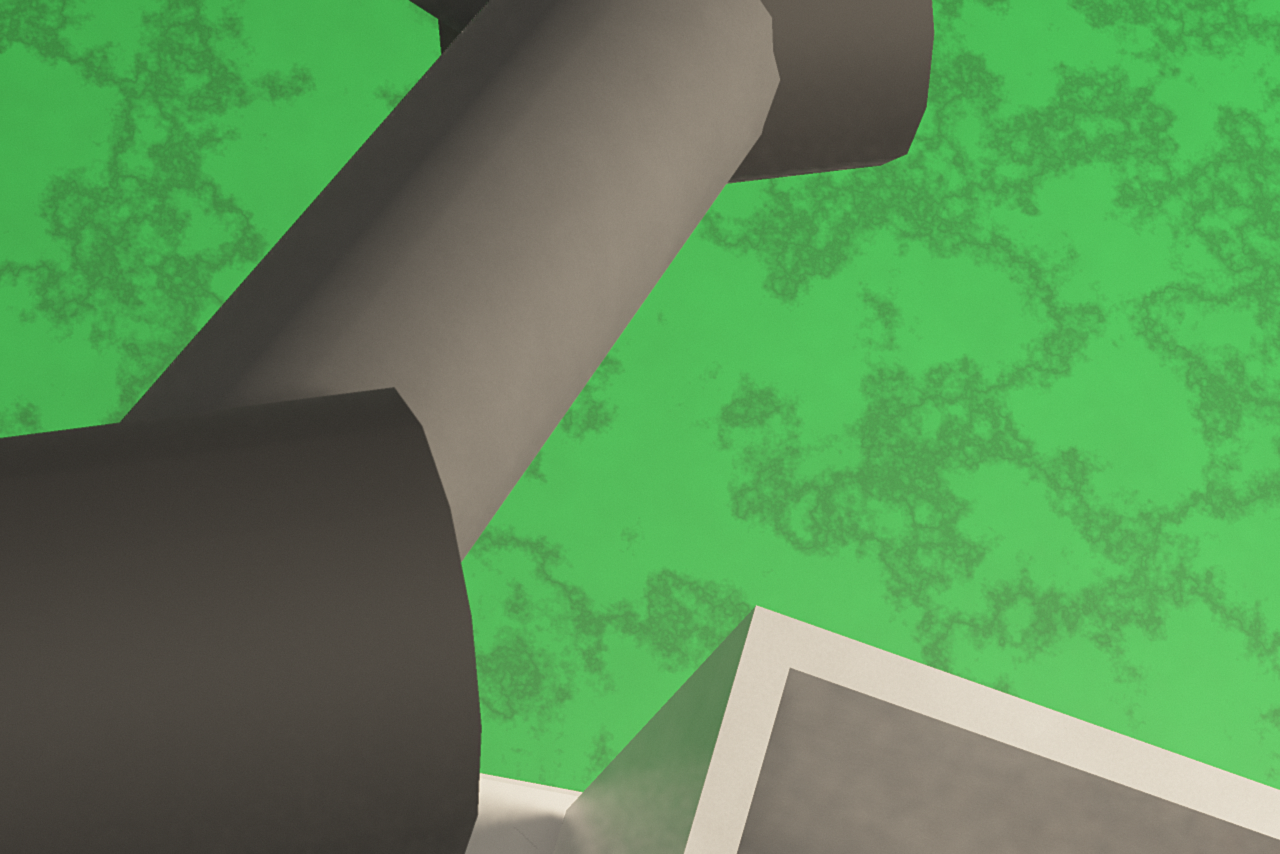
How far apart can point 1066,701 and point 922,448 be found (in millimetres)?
149

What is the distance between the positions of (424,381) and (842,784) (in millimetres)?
362

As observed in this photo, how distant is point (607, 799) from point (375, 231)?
0.39m

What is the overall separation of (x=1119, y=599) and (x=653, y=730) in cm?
111.9

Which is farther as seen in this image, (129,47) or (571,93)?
(129,47)

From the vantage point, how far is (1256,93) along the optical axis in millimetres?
2354

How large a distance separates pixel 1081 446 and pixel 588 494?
26.6 cm

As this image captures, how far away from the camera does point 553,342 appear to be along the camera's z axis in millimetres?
837

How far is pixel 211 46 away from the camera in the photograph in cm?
222.5

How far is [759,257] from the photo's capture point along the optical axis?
2258 millimetres

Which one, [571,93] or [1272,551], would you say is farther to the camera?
[1272,551]

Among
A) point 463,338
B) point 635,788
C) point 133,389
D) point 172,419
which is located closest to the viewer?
point 172,419

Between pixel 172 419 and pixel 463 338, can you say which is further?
pixel 463 338

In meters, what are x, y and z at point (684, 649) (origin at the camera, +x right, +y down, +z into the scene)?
(0.022, 0.111, 2.182)

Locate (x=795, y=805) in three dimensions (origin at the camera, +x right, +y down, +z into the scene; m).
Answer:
(0.041, 0.100, 1.156)

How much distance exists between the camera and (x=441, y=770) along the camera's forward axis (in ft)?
2.40

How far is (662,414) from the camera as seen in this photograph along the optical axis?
87.34 inches

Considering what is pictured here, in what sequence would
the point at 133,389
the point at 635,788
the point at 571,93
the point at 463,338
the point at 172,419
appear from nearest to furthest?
1. the point at 172,419
2. the point at 463,338
3. the point at 571,93
4. the point at 635,788
5. the point at 133,389

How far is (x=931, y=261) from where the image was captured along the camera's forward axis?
227.9 cm

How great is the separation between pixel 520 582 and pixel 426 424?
1.39 metres

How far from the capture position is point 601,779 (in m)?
1.21

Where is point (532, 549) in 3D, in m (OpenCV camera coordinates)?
(-0.054, 0.061, 2.180)

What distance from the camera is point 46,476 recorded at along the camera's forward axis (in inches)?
28.51
